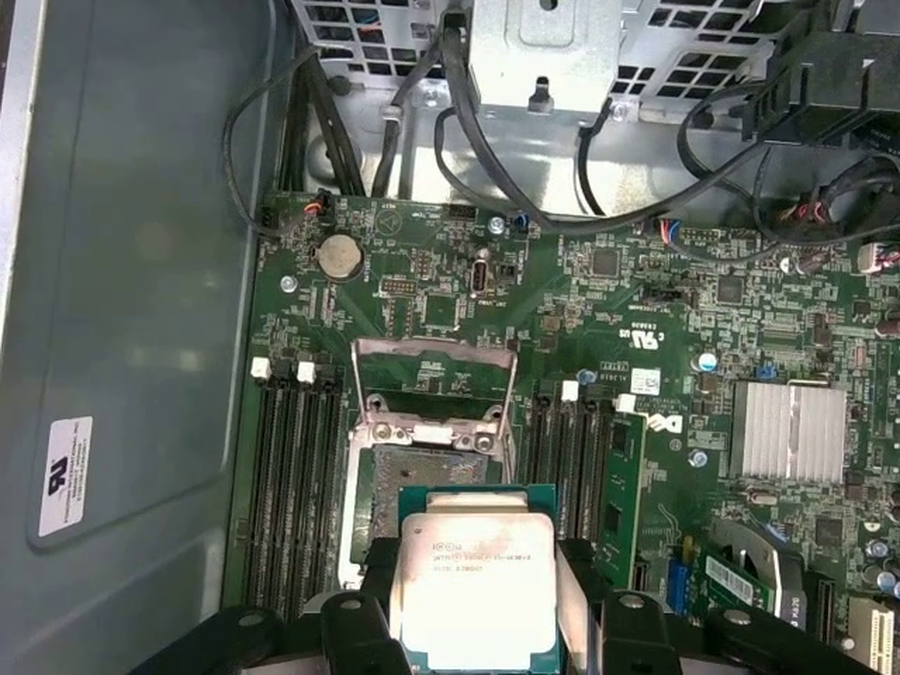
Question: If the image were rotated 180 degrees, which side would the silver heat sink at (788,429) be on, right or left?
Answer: left

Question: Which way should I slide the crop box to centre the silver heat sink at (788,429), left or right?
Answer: right

